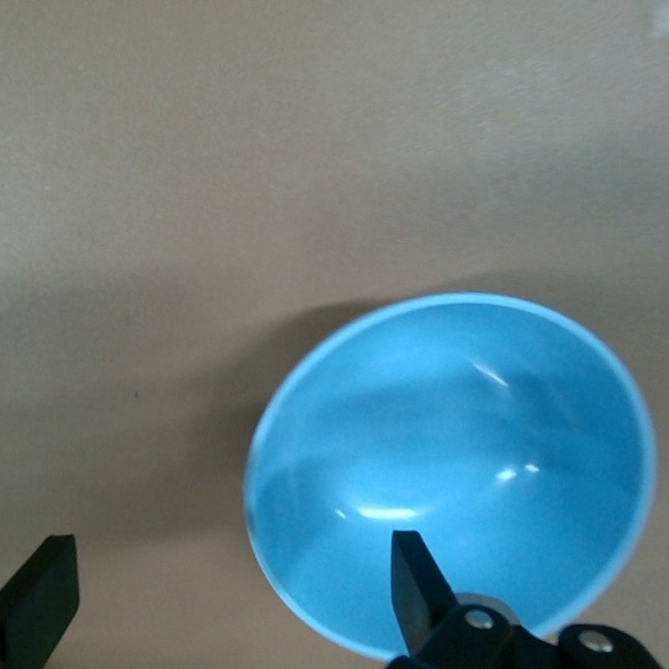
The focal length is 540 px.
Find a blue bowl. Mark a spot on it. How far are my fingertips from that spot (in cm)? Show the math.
Where the fingertips would meet: pixel (236, 544), depth ~ 16.4 cm
Blue bowl: pixel (466, 418), depth ~ 22.1 cm
Forward = object depth - fingertip depth = 22.1 - 16.4 = 5.7 cm
Right of the fingertips ~ 9.0 cm
Down from the fingertips ~ -3.0 cm
Distance = sqrt(forward**2 + right**2 + down**2) = sqrt(5.7**2 + 9.0**2 + (-3.0)**2) = 11.1 cm
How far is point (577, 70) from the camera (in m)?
0.199
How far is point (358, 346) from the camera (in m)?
0.205
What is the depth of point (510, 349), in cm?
19.9
